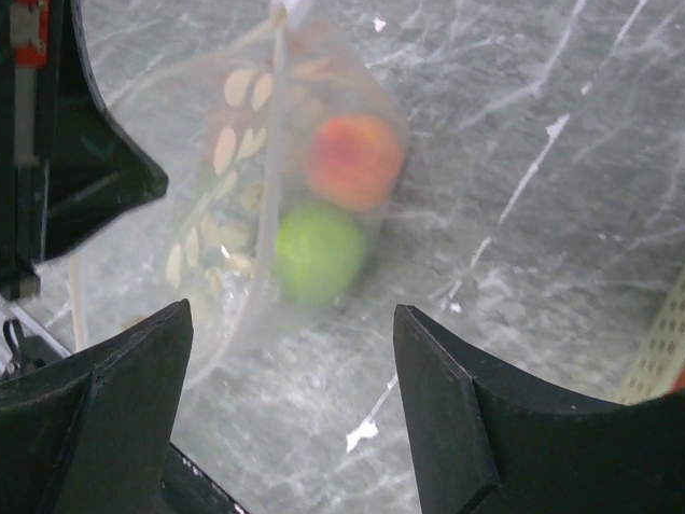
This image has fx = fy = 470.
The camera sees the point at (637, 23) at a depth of 37.5 cm.
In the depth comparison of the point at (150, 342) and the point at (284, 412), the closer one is the point at (150, 342).
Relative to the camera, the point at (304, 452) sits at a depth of 40.8 cm.
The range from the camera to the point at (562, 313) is 37.1 cm.
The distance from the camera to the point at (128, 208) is 20.6 cm.
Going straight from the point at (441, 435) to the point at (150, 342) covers 6.8 cm.
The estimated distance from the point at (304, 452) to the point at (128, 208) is 28.7 cm.
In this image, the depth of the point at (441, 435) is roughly 9.7 cm.
